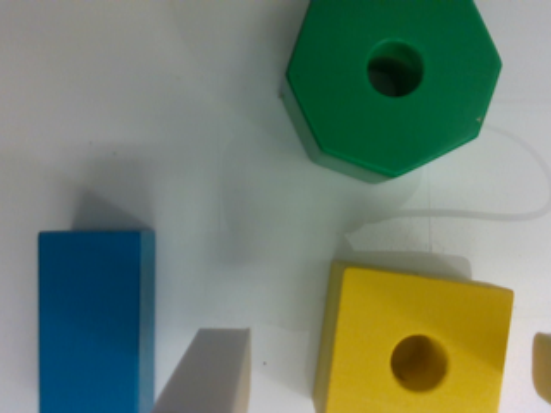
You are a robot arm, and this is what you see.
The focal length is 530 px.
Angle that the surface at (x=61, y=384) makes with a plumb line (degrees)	90 degrees
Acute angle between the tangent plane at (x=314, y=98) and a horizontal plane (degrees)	1 degree
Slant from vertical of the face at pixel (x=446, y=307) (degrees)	89 degrees
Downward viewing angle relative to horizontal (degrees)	88 degrees
